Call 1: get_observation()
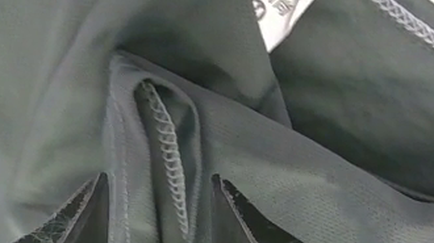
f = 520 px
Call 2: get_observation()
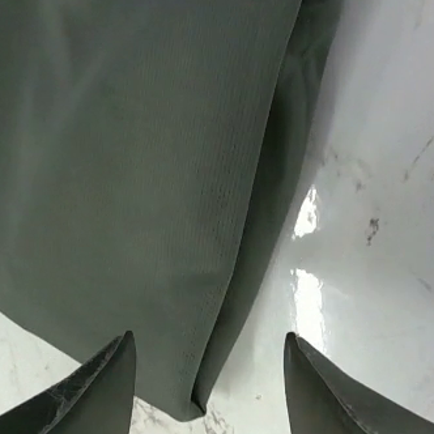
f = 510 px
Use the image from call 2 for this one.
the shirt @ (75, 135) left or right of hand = left
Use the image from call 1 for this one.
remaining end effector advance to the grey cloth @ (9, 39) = 6.2 centimetres
